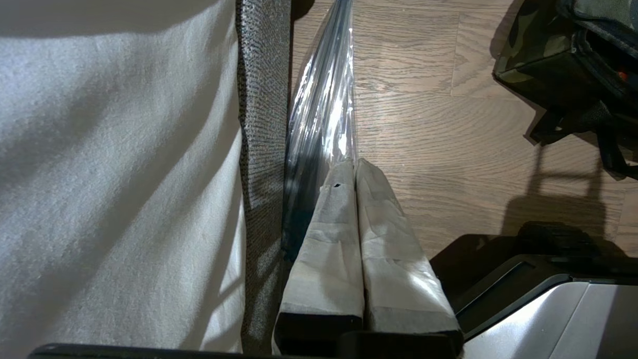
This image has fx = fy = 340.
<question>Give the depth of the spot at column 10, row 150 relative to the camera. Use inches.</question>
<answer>3.2</answer>
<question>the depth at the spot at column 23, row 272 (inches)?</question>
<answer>3.4</answer>
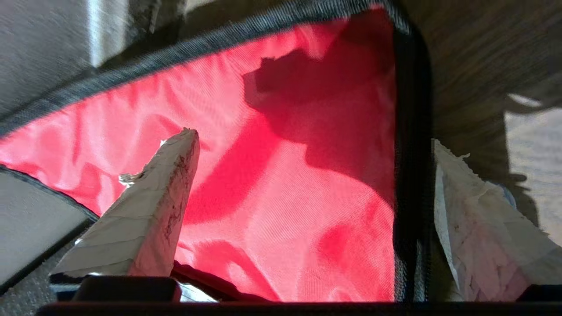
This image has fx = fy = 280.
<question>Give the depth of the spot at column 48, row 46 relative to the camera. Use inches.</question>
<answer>7.7</answer>
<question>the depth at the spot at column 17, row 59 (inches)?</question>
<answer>7.3</answer>
